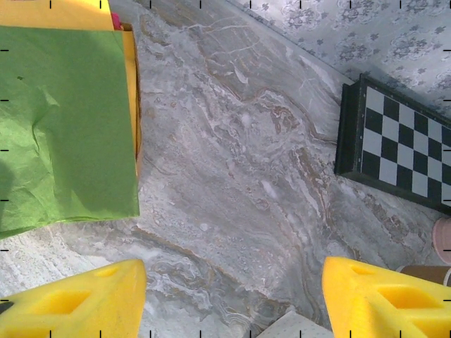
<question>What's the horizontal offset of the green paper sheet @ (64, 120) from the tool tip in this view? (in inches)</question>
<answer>left: 6.2</answer>
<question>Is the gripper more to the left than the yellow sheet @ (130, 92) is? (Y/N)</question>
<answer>N</answer>
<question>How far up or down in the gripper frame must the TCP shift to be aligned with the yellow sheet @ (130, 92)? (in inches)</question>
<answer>up: 0.6</answer>
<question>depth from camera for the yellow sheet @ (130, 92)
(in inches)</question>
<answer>12.2</answer>
